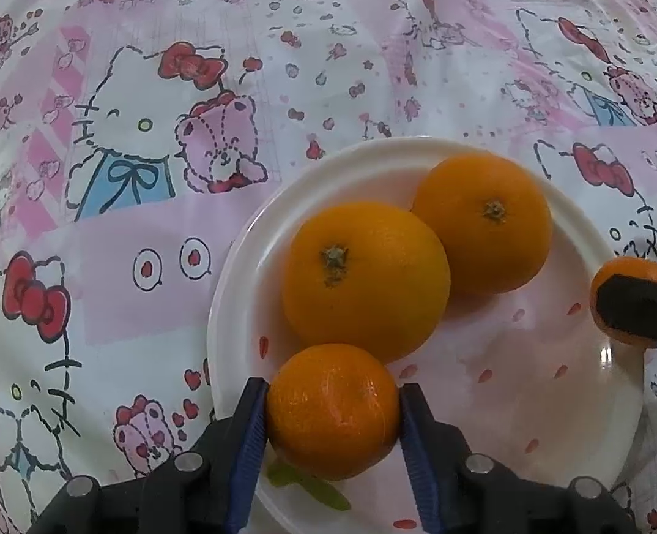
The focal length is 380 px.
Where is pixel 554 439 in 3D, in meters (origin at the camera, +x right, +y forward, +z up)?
(0.105, 0.138, -0.077)

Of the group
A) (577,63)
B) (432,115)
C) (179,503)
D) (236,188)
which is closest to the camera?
(179,503)

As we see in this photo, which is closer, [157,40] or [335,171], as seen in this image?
[335,171]

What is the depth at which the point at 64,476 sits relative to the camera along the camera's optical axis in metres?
0.11

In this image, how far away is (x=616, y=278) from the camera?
0.10 meters

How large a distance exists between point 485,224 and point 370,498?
0.374 ft

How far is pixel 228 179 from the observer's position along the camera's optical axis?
0.17m

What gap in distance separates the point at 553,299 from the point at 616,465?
0.09m

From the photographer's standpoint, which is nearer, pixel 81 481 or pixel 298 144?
pixel 81 481

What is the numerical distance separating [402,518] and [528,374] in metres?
0.09

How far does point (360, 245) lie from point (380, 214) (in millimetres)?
16

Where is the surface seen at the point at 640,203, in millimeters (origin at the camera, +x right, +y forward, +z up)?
(195, 175, 45)

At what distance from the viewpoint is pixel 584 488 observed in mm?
57

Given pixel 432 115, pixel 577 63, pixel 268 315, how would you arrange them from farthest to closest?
1. pixel 577 63
2. pixel 432 115
3. pixel 268 315

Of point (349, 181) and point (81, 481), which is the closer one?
point (81, 481)

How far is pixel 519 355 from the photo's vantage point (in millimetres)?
159

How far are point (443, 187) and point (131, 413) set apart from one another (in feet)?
0.51

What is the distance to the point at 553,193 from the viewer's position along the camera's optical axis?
0.552 feet

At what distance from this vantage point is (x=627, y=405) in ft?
0.41

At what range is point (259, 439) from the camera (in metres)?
0.09

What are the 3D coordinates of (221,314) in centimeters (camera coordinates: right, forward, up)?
(-4.1, 13.9, -1.8)

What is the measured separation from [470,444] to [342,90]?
0.612ft

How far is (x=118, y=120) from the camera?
6.97 inches
